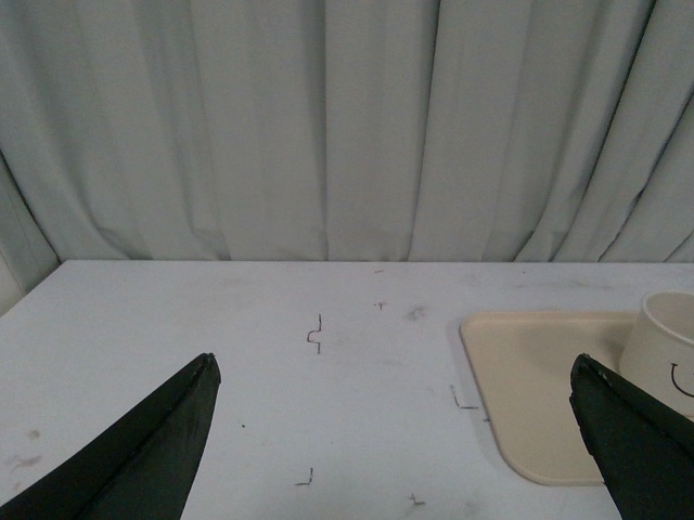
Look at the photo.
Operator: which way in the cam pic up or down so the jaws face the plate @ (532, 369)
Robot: Down.
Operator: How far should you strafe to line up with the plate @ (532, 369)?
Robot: Right: 7.4 inches.
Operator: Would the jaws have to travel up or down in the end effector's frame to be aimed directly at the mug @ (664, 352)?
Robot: Down.
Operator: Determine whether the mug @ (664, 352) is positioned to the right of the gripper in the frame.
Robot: Yes.
